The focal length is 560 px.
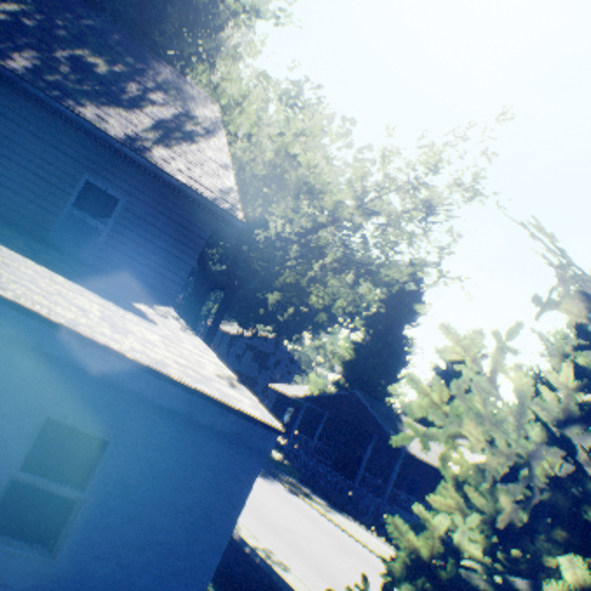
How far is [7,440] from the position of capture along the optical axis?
229 inches

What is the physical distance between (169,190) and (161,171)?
27.2 inches

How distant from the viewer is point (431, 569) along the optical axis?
5149 mm

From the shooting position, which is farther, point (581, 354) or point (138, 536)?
point (581, 354)

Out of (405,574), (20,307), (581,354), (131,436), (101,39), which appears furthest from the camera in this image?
(101,39)

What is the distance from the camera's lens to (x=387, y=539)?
28.6m

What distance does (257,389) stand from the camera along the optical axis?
70511 millimetres

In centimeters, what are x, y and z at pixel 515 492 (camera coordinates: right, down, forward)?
(201, 184, 601)

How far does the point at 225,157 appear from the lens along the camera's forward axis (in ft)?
48.1

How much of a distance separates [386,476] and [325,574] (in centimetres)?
2752

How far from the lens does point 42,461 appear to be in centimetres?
638

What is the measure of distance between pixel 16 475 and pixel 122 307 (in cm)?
336

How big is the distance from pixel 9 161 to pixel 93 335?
5.62 metres

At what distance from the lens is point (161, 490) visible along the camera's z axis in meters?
6.98

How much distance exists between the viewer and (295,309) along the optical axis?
56291 mm

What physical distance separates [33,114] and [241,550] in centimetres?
984

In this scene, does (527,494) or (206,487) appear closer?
(527,494)

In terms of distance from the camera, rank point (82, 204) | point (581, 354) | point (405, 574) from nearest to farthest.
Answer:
point (405, 574) → point (581, 354) → point (82, 204)

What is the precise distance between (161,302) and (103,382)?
561cm

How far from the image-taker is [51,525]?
6.52 metres

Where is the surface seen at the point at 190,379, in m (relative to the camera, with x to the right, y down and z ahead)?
(-1.39, 1.06, 7.16)

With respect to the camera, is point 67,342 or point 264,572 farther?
point 264,572

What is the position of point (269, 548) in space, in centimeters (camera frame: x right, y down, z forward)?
(-88, 681, 1603)
